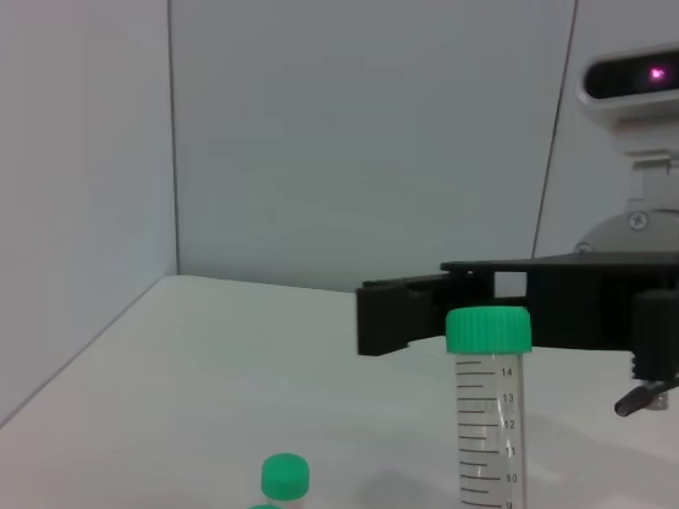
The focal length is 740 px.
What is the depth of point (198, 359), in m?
0.645
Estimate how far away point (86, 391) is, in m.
0.586
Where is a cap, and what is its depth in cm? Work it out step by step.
Location: (285, 470)
Edge pixels: (285, 453), (285, 501)
Size in the image = 501 - 453 = 48 px
True size: about 2.1 cm
Distance = focal length * true size / size in the image = 740 * 2.1 / 48 = 32.4 cm
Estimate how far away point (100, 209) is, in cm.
63.9
